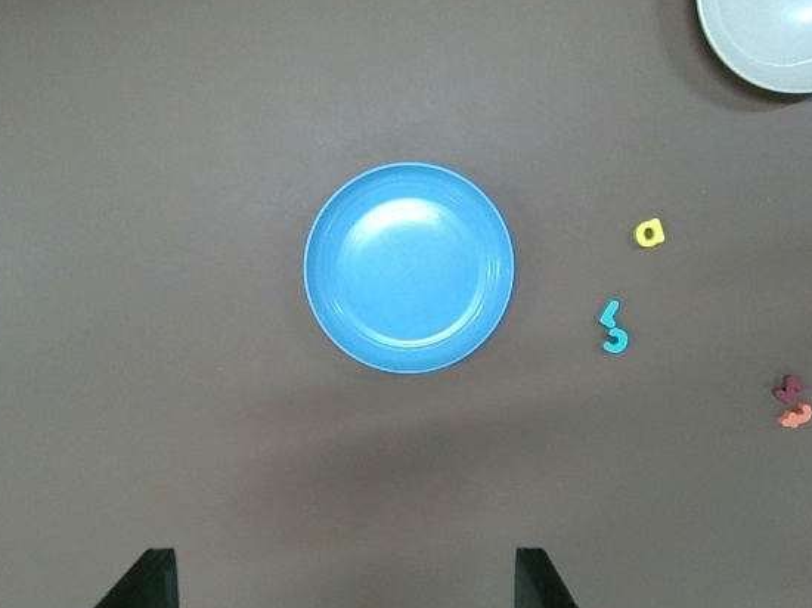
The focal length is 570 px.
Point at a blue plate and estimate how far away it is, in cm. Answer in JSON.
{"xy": [409, 266], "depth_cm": 55.4}
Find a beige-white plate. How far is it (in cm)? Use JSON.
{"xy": [778, 34], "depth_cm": 51.0}
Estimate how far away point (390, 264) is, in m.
0.55
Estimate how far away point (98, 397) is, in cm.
59.4
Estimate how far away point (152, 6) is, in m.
0.52
